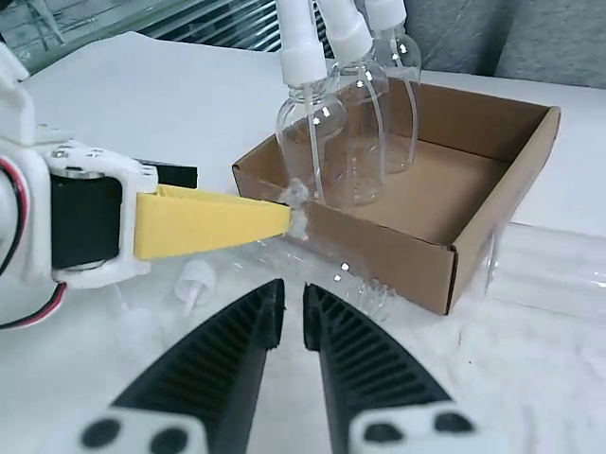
> I want the depth gap: how far behind the surface at x=424, y=254 is the surface at x=496, y=301, in centimetres?
Roughly 3.2 centimetres
> depth of the surface at x=403, y=197
Answer in centimetres.
Roughly 31.3 centimetres
> quick check: the surface at x=558, y=427 or the surface at x=481, y=190 closer to cam?
The surface at x=558, y=427
> Estimate depth: the surface at x=258, y=76. Answer in centimetres.
Roughly 49.9 centimetres
> Need depth of the surface at x=431, y=175 from the camera. Answer in centimetres.
Roughly 32.7 centimetres
> Tell me the distance between the surface at x=424, y=254 and the surface at x=558, y=427. Answer in centimetres.
Roughly 9.7 centimetres
> Tell me the distance between the surface at x=481, y=190 and the surface at x=258, y=76. Answer in centimetres.
Roughly 30.6 centimetres
